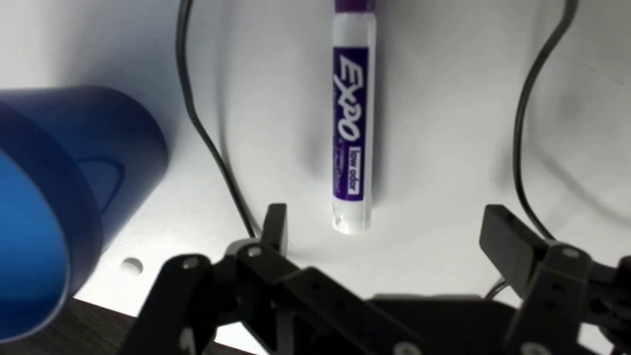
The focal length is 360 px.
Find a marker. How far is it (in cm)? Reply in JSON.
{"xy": [353, 20], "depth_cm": 14.3}
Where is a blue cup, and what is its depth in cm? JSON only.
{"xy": [84, 159], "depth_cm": 11.0}
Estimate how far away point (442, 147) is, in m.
0.170
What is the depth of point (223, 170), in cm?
17.7
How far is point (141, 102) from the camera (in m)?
0.170
